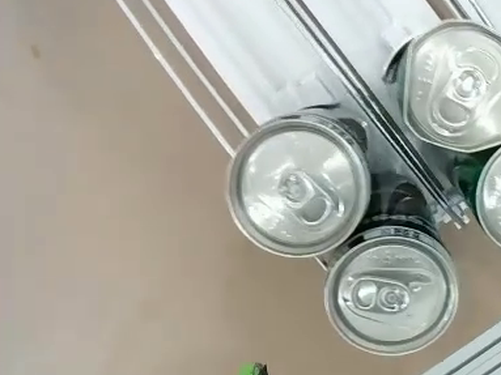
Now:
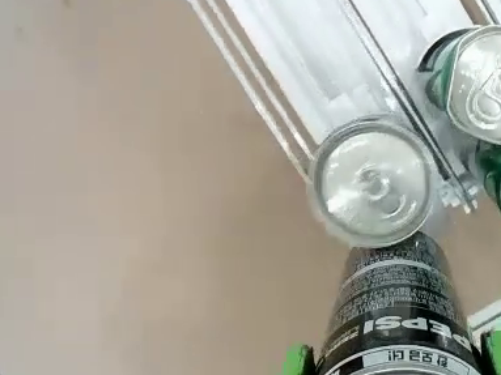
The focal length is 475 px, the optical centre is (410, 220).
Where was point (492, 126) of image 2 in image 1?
[459, 133]
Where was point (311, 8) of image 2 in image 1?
[274, 31]
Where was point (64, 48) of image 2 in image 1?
[37, 100]
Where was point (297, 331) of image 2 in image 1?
[299, 367]
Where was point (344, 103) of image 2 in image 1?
hidden
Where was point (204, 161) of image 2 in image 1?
[184, 201]
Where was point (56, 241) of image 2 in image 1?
[51, 293]
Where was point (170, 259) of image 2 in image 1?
[163, 303]
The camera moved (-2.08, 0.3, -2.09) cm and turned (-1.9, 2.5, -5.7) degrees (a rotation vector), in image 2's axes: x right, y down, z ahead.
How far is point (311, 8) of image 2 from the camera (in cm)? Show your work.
Match in image 1: (274, 31)
Lens distortion: too large to triangulate
Estimated depth ≈ 29.6 cm
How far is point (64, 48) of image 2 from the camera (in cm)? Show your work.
Match in image 1: (37, 100)
Lens distortion: too large to triangulate
Estimated depth ≈ 28.9 cm
